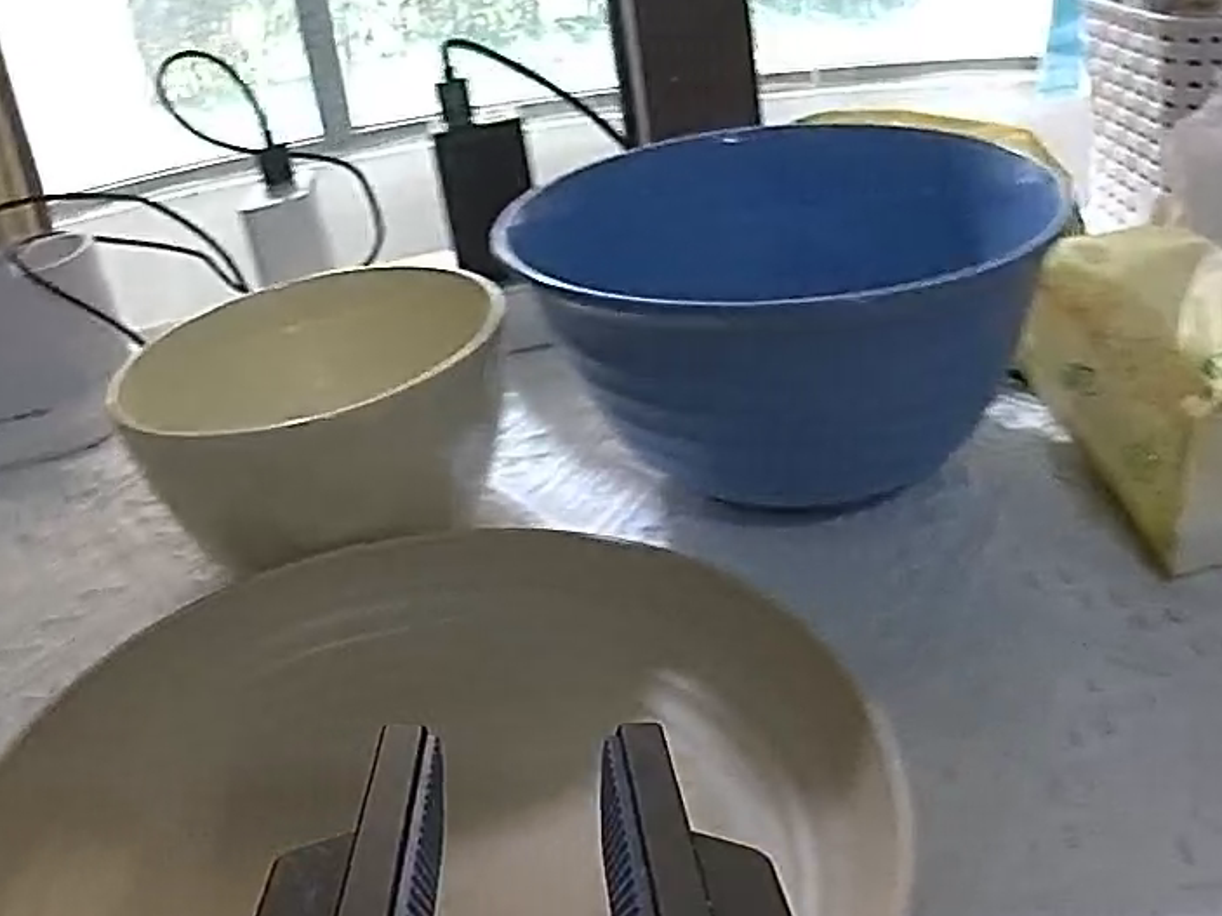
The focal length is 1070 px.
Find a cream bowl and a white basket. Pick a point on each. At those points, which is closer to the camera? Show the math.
Cream bowl: pixel (324, 461), depth ≈ 26.5 cm
White basket: pixel (1155, 70), depth ≈ 35.5 cm
Compare the depths: 26.5 < 35.5
Closer to the camera: cream bowl
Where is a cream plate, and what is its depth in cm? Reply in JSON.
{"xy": [131, 823], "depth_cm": 23.1}
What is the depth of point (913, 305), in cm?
22.5
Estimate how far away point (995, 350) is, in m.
0.253
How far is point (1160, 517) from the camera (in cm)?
24.2
